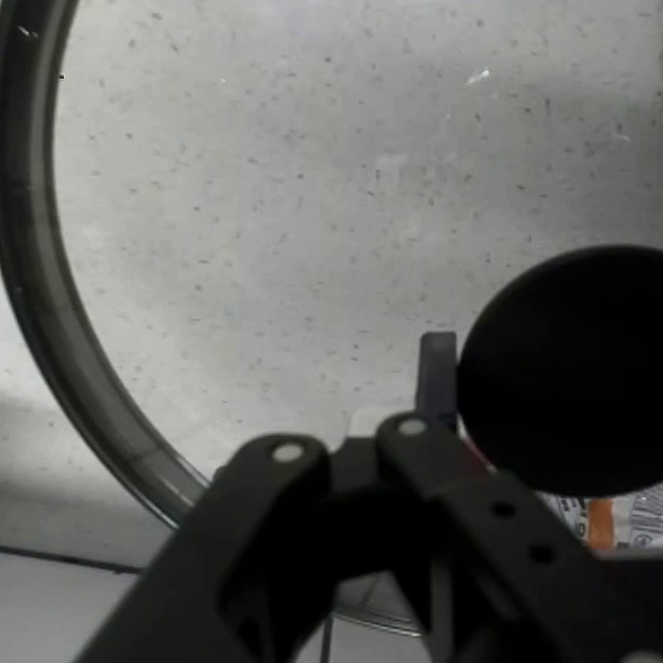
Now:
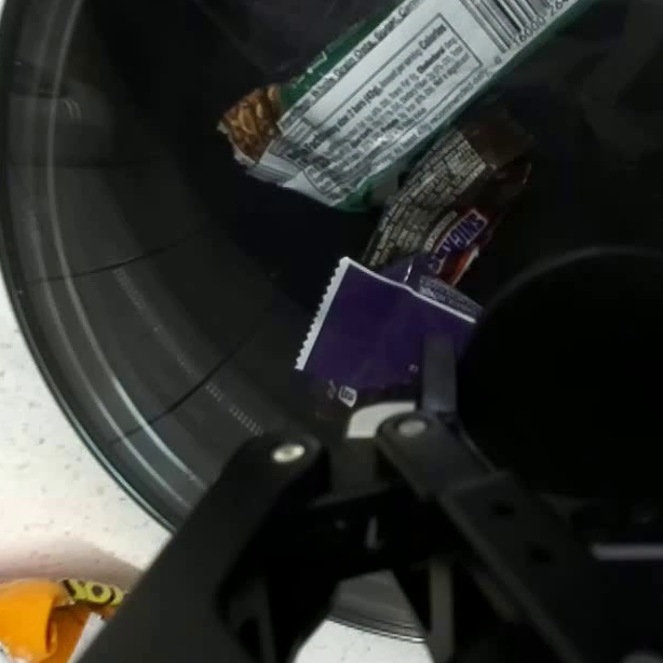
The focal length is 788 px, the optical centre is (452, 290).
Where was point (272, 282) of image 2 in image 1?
out of view
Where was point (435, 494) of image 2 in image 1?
on the gripper
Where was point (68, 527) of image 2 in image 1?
hidden
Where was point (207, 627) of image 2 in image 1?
on the gripper
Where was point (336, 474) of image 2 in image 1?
on the gripper
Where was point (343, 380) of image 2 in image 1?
out of view
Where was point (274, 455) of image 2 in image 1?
on the gripper
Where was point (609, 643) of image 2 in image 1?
on the gripper
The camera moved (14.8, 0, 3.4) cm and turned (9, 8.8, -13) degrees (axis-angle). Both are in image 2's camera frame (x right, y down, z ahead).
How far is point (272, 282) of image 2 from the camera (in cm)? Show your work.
Same point in image 1: out of view, so can't triangulate
Depth ≈ 27.5 cm
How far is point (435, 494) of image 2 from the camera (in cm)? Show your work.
Same point in image 1: it moves with the camera, so can't triangulate
Depth ≈ 10.1 cm
